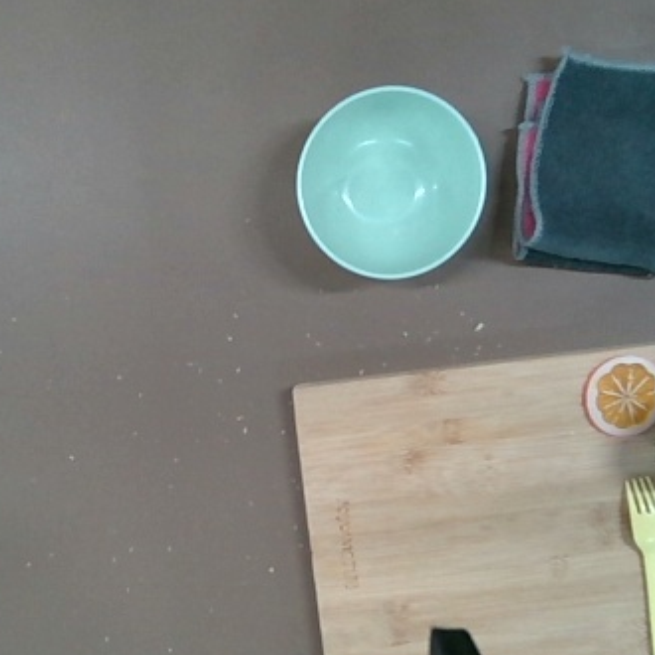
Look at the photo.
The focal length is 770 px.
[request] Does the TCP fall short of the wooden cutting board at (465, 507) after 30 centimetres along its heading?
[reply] Yep.
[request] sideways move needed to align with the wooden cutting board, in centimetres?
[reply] Right: 16.3 centimetres.
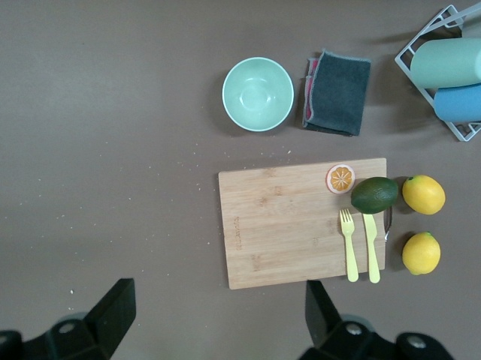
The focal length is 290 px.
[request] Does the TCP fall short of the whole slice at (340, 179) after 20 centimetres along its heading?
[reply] Yep.
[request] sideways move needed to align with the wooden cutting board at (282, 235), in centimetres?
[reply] Right: 9.4 centimetres.
